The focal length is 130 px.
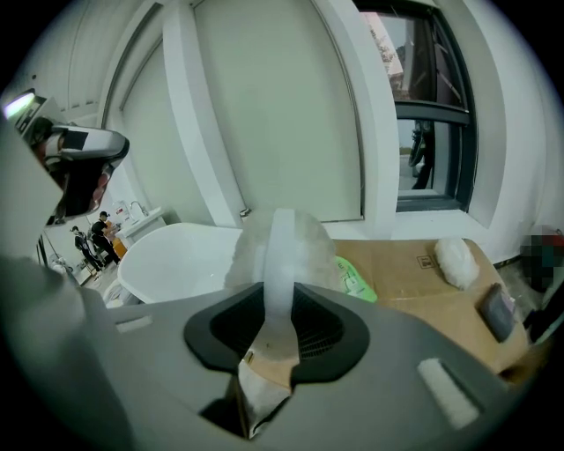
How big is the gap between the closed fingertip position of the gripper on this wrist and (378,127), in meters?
0.586

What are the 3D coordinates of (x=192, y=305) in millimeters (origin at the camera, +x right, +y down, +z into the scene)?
(-51, 48, 61)

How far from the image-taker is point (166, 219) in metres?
1.372

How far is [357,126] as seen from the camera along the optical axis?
20.16 inches

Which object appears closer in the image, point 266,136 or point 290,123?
point 290,123

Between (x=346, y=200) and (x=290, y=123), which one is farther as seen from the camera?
(x=346, y=200)

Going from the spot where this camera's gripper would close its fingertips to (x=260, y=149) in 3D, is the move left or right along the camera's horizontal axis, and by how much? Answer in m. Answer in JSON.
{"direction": "left", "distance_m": 0.122}

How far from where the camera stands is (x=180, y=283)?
0.940m

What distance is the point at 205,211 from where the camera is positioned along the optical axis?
107.1 centimetres

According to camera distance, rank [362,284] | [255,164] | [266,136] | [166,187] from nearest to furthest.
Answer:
1. [362,284]
2. [266,136]
3. [255,164]
4. [166,187]

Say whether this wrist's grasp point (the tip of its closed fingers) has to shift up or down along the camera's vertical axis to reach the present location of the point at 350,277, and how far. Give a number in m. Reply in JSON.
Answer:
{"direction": "down", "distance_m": 0.098}

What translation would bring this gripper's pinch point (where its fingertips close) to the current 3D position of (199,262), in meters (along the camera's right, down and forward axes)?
(-0.706, 0.304, 0.915)

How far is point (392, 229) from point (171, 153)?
1.663 metres

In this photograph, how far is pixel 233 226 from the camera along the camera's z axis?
896 millimetres

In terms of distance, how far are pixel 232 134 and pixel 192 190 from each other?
0.600m

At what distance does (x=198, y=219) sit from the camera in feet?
3.779

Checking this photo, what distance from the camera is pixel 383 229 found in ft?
1.787

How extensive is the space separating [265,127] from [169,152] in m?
0.937

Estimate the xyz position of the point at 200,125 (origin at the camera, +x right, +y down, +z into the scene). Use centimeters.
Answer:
(-47.6, -56.3, 60.7)

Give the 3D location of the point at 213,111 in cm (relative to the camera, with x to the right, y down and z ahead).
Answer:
(-45.1, -72.9, 67.3)

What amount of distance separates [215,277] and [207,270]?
0.322 ft

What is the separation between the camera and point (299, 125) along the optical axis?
60.2 cm

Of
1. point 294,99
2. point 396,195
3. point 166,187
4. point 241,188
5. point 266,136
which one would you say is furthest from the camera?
point 166,187

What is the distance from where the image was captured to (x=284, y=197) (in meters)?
0.844

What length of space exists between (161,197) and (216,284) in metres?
1.166

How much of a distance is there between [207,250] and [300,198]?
83.1 centimetres

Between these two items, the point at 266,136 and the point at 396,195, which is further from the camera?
the point at 266,136
